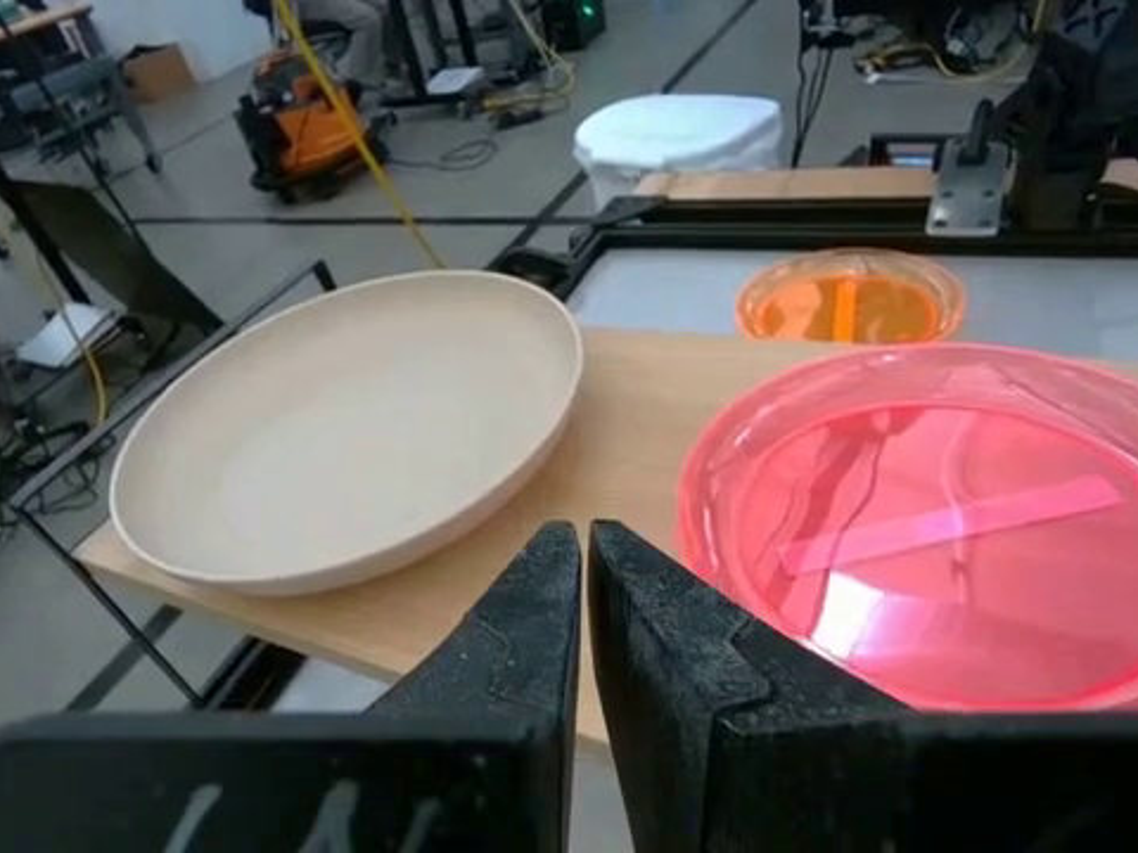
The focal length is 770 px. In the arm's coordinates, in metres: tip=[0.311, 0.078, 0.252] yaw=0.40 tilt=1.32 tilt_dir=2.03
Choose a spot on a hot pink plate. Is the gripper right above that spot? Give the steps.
Hot pink plate: pixel (968, 510)
Where the gripper would land: below the picture
Offset right in the picture ≈ 0.113 m
Offset up in the picture ≈ 0.104 m
Picture right, in the arm's axes = (cos(yaw), sin(yaw)) = (cos(0.40), sin(0.40)) = (0.921, 0.389)
Picture up, in the arm's axes = (-sin(yaw), cos(yaw)) = (-0.389, 0.921)
Move = offset right * picture right + offset up * picture up = 0.113 * (0.921, 0.389) + 0.104 * (-0.389, 0.921) = (0.064, 0.140) m
Goal = tip + move = (0.311, 0.078) + (0.064, 0.140) = (0.375, 0.218) m
Distance to move = sqrt(0.064^2 + 0.140^2) = 0.154 m
Lined up (within 0.02 m)? 0.154 >= 0.02, so no
